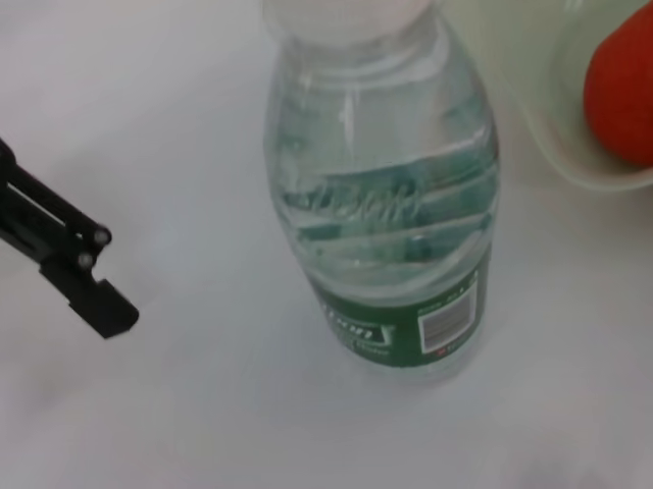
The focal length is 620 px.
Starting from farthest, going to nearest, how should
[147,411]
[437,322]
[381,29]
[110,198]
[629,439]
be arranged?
[110,198] > [147,411] > [629,439] > [437,322] > [381,29]

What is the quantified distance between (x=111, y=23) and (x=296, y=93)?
294 mm

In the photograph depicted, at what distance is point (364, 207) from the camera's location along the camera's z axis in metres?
0.139

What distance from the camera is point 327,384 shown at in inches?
9.54

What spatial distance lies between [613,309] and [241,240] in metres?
0.158

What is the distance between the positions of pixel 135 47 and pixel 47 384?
0.651ft

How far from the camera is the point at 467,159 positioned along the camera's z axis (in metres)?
0.140

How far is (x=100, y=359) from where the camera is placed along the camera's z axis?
26.5 cm

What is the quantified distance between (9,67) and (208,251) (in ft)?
0.633

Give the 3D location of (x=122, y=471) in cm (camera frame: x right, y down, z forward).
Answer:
(-8.1, 8.7, 23.9)

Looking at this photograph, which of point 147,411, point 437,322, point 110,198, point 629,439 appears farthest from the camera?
point 110,198

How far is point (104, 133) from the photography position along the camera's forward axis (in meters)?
0.329

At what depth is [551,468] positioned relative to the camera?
215mm

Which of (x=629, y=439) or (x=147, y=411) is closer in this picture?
(x=629, y=439)

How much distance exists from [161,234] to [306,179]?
168 millimetres

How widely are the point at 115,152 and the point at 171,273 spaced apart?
3.31 inches

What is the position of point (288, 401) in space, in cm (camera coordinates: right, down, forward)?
(-1.8, 6.1, 24.2)

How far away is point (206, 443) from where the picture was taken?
23.9 centimetres

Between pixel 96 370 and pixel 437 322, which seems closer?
pixel 437 322

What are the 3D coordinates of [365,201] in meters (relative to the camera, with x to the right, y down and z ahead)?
(0.007, -0.010, 0.138)

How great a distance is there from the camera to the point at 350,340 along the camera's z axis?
0.204 m

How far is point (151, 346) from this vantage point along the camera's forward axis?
263 mm

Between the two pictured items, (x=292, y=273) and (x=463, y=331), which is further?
(x=292, y=273)
